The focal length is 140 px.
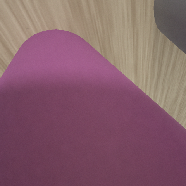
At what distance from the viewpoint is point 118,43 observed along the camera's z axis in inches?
3.43

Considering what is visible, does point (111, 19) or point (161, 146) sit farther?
point (111, 19)

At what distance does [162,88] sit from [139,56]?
0.054m

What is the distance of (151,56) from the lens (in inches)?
4.00

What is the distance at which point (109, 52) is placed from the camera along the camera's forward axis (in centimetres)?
9.0

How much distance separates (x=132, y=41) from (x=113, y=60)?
1.7 centimetres

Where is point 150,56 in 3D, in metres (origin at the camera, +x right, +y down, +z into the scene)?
(0.043, -0.028, 0.101)

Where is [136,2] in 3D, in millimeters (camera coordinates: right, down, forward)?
(24, -49, 74)

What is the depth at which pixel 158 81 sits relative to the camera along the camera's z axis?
124 mm

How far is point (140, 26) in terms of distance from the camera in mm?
83

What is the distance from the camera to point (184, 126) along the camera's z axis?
0.731ft

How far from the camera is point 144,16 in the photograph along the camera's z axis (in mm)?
80

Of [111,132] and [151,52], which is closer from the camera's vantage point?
[111,132]

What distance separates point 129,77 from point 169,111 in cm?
9.8

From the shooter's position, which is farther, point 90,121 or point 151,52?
point 151,52

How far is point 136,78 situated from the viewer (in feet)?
0.371
